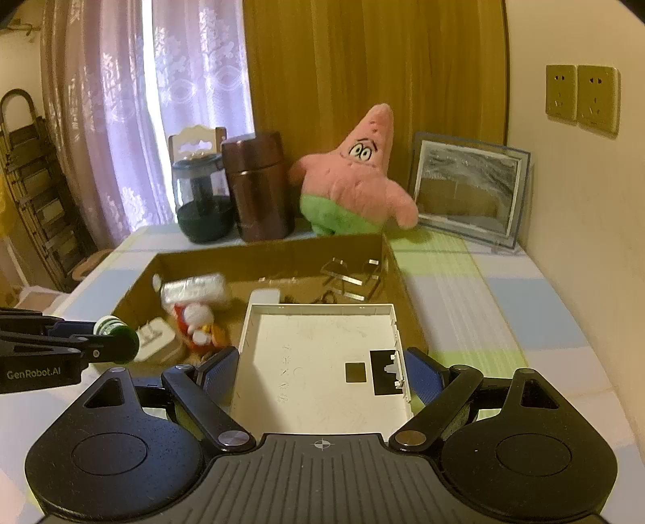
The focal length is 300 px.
The distance from the camera to the box @ x=407, y=298 comes out to 11.2 inches.
In this image, the depth of the white shallow plastic tray @ x=319, y=355 is roughly 5.8 inches.
Measured from the camera, the surface at x=562, y=311 is 12.5 inches away.
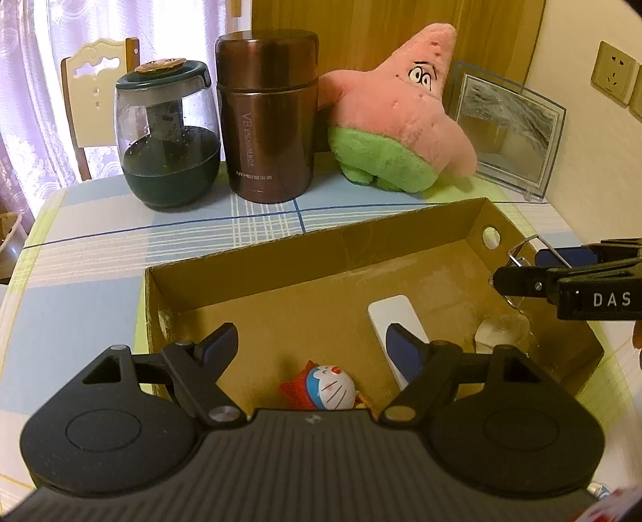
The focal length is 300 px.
The distance from the camera to the white flat rectangular block @ x=391, y=311 comes out to 9.2 inches.
In this image, the depth of the Doraemon figurine @ x=327, y=392 is roughly 6.5 inches.
Measured from the camera, the cardboard box @ x=281, y=257 is 9.2 inches away.
